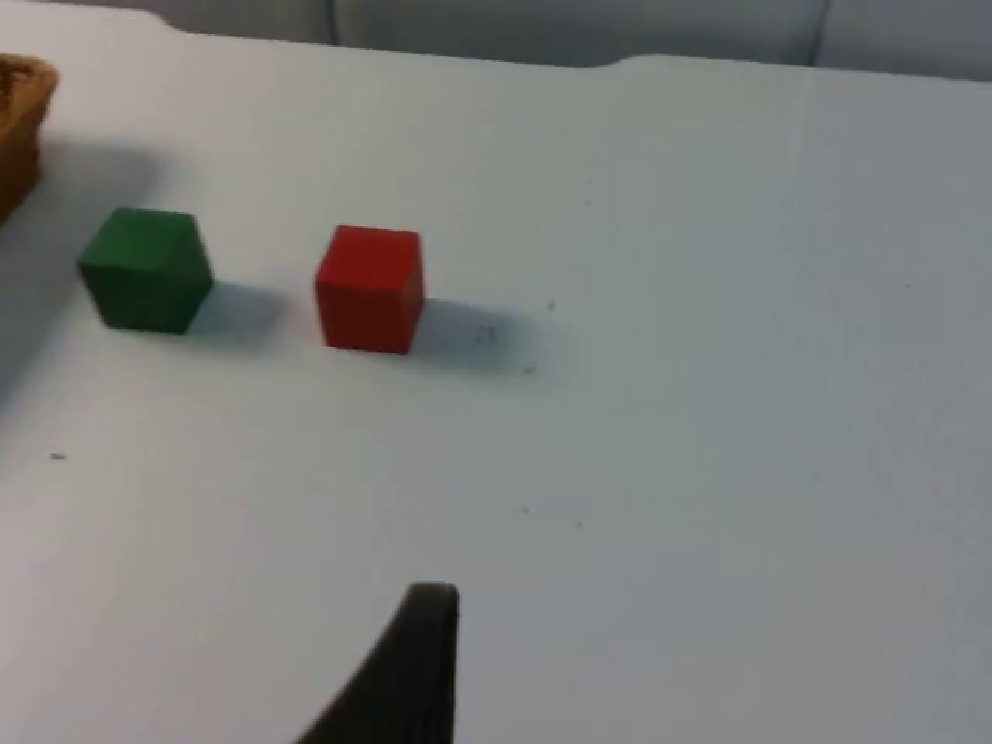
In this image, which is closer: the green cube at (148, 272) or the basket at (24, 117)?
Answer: green cube
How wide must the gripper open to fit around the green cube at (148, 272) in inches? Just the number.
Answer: 3.1
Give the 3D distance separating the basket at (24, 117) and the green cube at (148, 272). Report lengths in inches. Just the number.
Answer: 6.8
